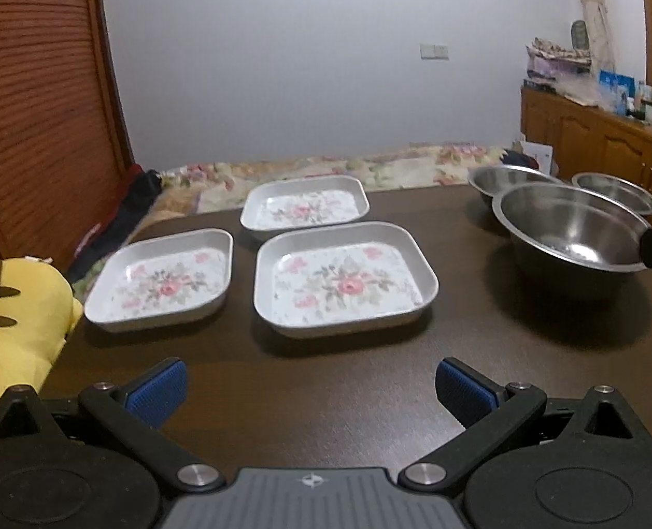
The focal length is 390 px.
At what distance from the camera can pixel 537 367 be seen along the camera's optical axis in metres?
0.239

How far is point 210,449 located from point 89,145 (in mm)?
1190

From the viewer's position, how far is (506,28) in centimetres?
184.2

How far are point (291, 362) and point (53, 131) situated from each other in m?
1.024

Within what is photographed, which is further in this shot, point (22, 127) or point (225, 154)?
point (225, 154)

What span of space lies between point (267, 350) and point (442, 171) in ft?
4.056

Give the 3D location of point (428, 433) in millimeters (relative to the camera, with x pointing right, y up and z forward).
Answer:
(62, -101, 210)

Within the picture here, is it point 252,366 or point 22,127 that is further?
point 22,127

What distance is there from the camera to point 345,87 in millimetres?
2055

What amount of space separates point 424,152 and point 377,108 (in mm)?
769

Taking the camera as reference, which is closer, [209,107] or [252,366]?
[252,366]

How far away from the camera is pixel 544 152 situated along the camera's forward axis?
1878 millimetres

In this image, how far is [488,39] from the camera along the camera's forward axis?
1.888m

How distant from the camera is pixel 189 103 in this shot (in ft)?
6.726

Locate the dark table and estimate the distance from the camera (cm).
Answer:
(311, 380), 25.7 cm

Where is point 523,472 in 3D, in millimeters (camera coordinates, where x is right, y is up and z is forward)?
(35, -37, 54)

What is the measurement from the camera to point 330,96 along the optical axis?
6.817 ft

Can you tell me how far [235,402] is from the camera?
0.243 metres
